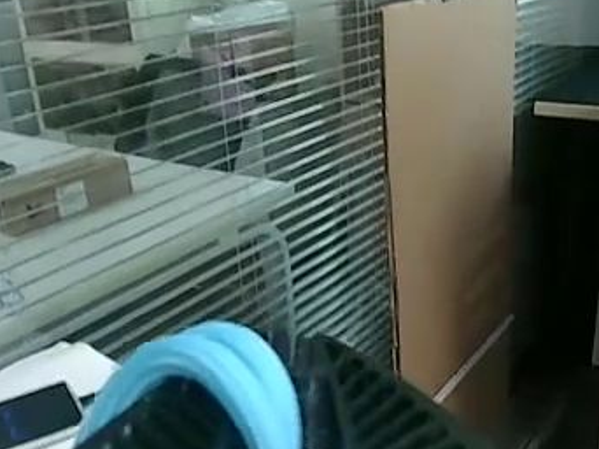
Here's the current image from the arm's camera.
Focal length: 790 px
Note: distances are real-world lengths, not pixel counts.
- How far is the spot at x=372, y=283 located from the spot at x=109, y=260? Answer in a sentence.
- They're about 49.7 cm apart.
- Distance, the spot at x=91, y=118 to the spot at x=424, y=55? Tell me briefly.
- Somewhere around 56.4 cm.
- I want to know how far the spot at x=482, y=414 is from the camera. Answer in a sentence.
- The camera is 157.5 cm from the spot at x=482, y=414.
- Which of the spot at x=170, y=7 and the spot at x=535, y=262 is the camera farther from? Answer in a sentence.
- That would be the spot at x=535, y=262.
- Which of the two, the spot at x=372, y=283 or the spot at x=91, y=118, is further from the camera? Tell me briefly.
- The spot at x=372, y=283, by depth.
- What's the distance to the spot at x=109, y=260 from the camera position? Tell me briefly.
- 87.0 cm from the camera.
